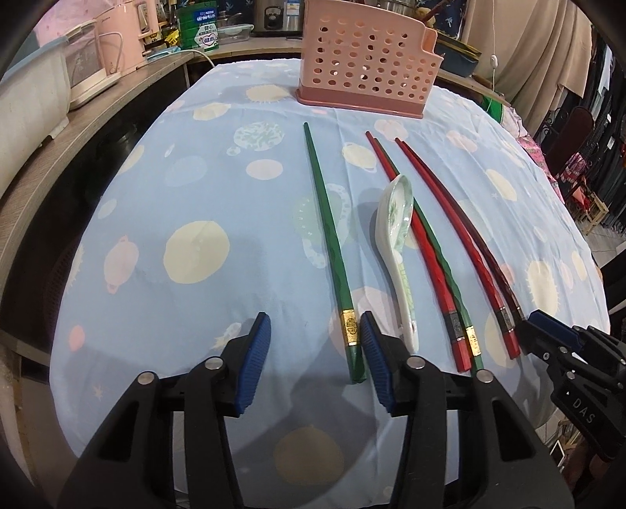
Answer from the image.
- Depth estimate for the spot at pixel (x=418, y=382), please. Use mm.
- 66 mm
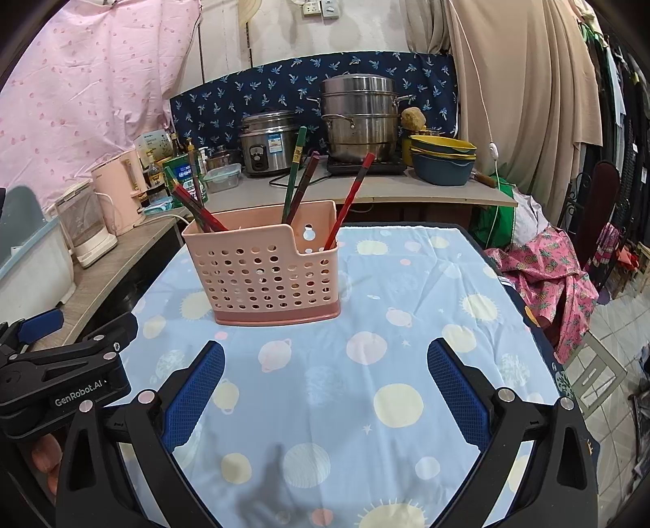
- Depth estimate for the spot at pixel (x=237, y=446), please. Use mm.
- 200 mm
